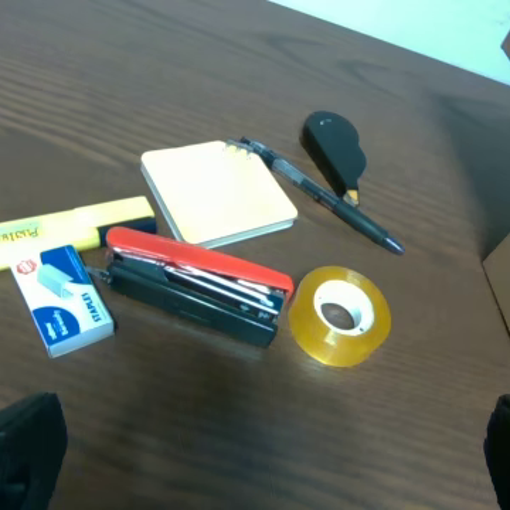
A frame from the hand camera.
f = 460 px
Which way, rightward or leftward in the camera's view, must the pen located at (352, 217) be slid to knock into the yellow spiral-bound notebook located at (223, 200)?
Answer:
leftward
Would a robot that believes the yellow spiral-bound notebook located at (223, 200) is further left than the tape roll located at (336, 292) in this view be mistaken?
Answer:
no
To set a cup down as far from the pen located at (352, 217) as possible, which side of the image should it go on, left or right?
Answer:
left
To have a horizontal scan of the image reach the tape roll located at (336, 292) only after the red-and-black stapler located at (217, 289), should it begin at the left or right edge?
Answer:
left
